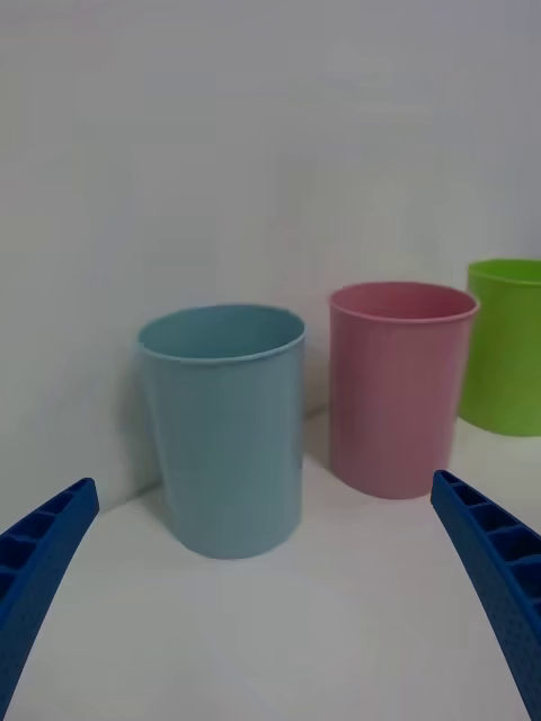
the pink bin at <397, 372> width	14.2 cm
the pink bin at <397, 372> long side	26.6 cm
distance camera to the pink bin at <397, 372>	45.4 cm
